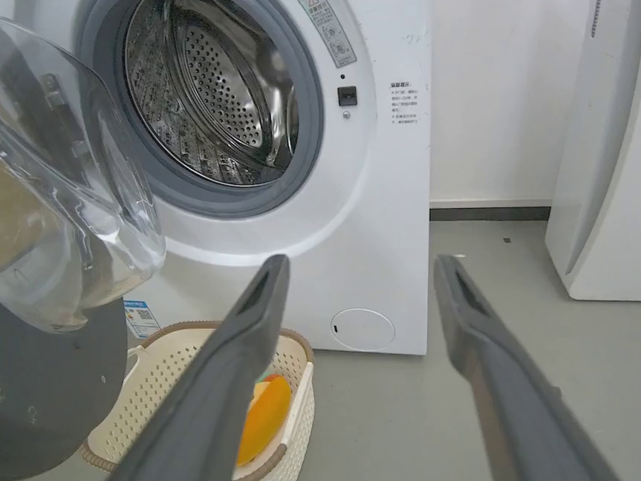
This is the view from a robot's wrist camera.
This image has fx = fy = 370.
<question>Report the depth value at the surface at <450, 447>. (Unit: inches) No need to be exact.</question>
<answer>approx. 21 inches</answer>
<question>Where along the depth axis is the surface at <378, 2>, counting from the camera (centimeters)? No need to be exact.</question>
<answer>approx. 36 centimeters</answer>
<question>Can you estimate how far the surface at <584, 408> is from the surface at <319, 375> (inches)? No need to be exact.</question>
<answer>approx. 18 inches</answer>
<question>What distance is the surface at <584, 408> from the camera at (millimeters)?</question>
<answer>approx. 541 millimeters</answer>
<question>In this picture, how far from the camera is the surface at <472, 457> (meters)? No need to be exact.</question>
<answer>approx. 0.52 meters</answer>
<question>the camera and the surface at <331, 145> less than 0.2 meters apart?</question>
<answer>nope</answer>
